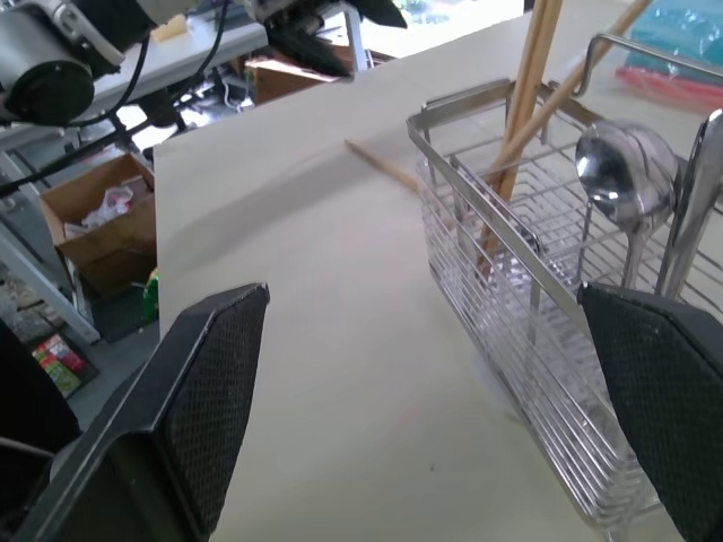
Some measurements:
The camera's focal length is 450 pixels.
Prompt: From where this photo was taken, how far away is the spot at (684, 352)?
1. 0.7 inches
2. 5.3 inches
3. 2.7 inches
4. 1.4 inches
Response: 3

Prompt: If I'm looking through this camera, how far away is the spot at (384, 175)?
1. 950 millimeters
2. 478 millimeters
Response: 2

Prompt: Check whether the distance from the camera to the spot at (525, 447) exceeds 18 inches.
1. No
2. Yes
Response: 1

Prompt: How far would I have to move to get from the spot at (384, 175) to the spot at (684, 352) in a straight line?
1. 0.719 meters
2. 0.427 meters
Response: 2

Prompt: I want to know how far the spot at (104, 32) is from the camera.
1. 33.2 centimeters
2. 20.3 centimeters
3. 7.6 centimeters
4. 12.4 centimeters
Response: 1

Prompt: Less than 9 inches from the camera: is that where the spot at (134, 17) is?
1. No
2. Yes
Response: 1

